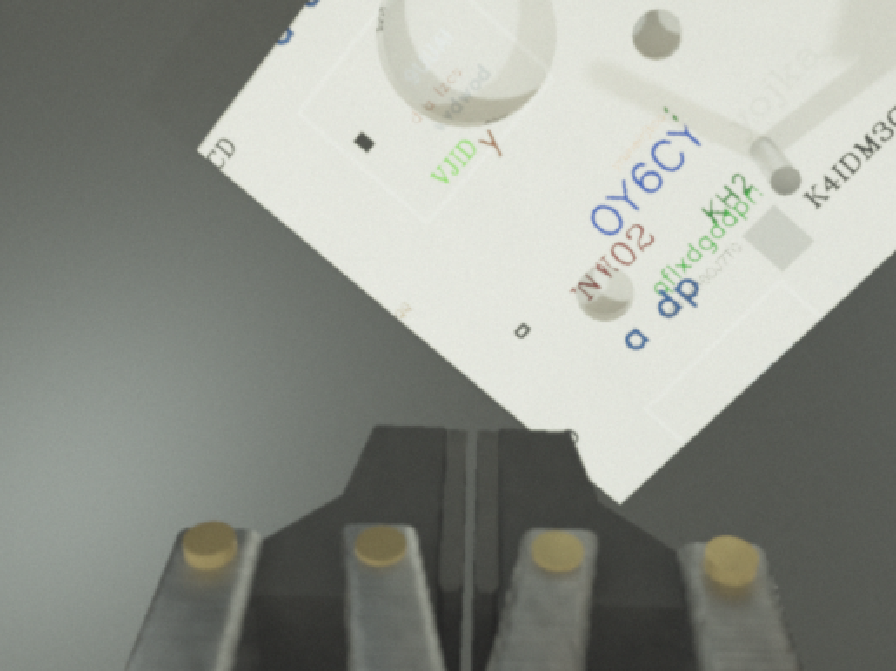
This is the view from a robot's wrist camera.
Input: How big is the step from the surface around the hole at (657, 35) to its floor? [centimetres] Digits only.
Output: 0.5
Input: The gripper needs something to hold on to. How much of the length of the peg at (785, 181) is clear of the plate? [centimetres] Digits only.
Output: 2.4
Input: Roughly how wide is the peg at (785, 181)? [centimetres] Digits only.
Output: 0.4
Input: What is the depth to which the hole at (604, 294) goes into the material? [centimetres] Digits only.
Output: 0.4
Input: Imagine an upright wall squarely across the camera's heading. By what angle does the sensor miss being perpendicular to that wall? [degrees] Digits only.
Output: 22
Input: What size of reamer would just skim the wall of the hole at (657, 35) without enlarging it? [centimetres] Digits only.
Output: 0.8
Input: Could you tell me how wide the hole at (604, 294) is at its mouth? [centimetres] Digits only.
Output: 1.0
